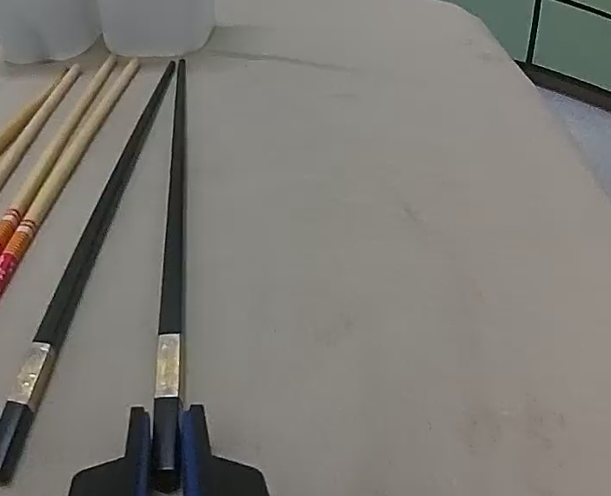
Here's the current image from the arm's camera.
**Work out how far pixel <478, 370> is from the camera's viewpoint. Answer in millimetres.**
143

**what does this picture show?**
a gripper at the end of a black chopstick on a pale table, with another black chopstick, some wooden ones and whitish containers nearby.

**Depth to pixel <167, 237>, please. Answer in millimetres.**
173

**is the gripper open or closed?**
it looks nearly closed, with its fingers on either side of a black chopstick.

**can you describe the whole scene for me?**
a pale greyish table has some chopsticks laid out on its left side, a few light wooden ones with red and orange ends and two black ones with shiny bands. two whitish, cloudy containers sit at the top left, and the dark gripper fingers are at the bottom around the end of a black chopstick. the rest of the tabletop is mostly empty, with some green panels in the top right corner.

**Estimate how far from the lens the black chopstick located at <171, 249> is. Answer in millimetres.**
168

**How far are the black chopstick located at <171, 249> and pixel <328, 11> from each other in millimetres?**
265

